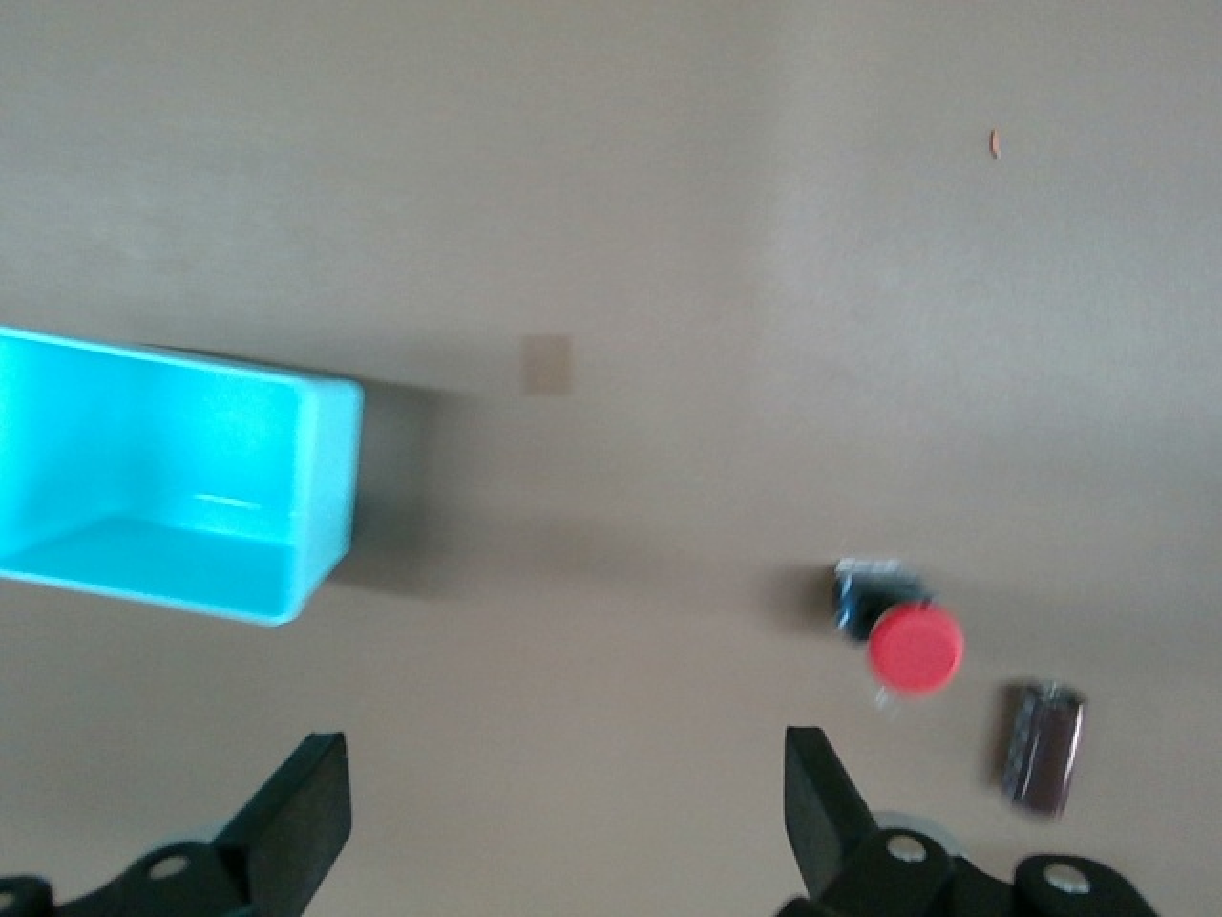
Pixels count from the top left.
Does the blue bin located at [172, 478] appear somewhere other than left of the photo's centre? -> No
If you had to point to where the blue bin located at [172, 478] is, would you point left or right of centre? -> Left
